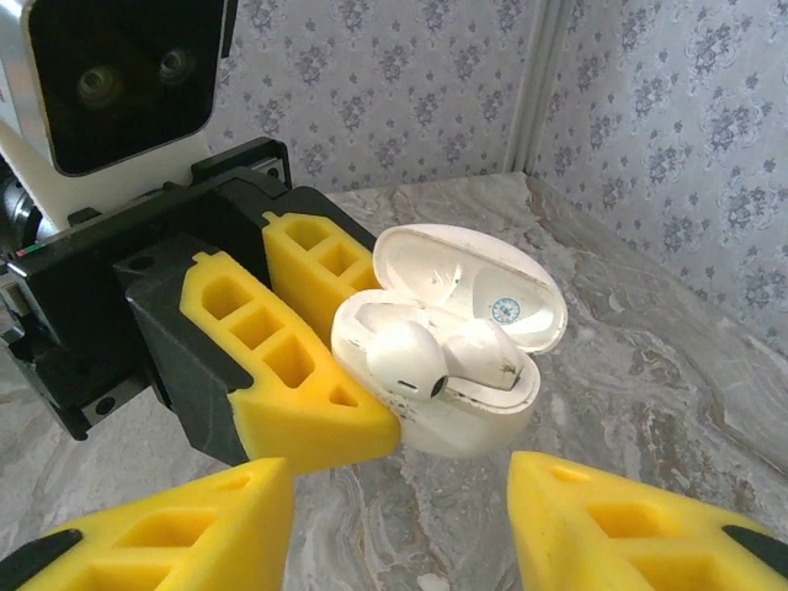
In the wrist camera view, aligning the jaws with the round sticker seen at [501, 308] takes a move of 1 in to the right and 1 in up.
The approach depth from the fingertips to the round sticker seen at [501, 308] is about 1 in.
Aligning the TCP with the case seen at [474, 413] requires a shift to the right.
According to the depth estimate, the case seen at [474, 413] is 4 in from the camera.
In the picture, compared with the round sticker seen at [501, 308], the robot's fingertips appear lower.
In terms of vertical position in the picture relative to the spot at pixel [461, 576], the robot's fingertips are further up.
